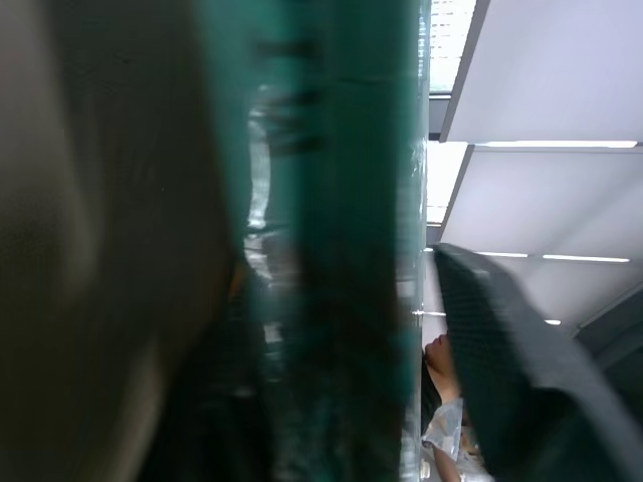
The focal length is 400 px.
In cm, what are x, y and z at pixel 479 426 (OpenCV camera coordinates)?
(2.5, 2.9, 6.1)

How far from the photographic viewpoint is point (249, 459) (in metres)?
0.065

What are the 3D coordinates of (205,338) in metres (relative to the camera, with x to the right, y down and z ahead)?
(-0.021, 0.017, 0.071)

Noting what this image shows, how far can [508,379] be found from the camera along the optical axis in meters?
0.064

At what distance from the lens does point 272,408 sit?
7.0 centimetres

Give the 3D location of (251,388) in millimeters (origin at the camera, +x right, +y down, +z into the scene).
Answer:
(-11, 24, 64)

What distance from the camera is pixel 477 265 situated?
0.074 metres

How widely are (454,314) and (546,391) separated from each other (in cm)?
1.8

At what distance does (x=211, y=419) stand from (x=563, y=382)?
0.053 meters

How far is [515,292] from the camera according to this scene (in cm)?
7.7

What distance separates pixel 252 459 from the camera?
0.216 feet

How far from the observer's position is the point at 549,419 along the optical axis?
6.1 cm

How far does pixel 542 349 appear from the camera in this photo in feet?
0.213

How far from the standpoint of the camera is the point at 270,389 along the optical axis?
70 mm
